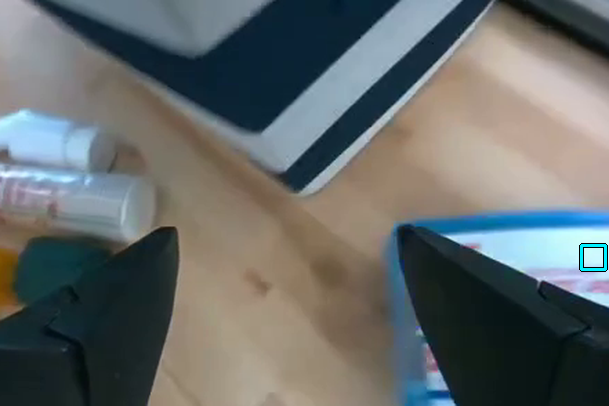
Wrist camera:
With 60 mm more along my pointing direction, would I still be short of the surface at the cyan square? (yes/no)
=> Yes.
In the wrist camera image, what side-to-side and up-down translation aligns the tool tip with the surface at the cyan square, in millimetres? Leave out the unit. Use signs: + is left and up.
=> (-163, -67)
